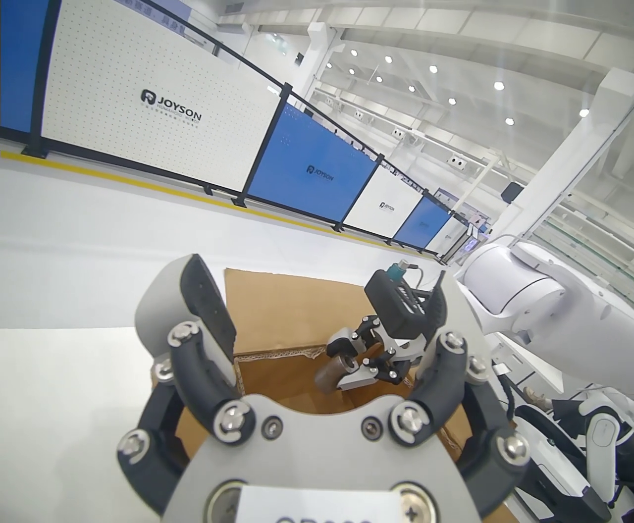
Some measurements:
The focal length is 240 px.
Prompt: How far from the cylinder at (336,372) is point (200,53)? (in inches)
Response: 84.2in

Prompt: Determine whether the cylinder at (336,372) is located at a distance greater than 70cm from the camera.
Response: No

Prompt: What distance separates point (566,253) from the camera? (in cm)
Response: 667.5cm

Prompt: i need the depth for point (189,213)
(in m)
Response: 1.807m

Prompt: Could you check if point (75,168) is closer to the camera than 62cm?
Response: No

